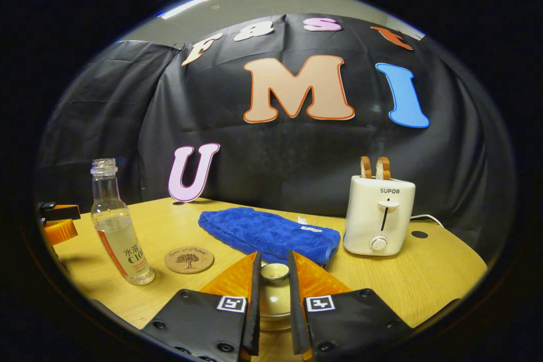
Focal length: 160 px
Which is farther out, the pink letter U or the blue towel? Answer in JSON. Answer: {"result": "pink letter U"}
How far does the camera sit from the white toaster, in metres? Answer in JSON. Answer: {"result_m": 0.245}
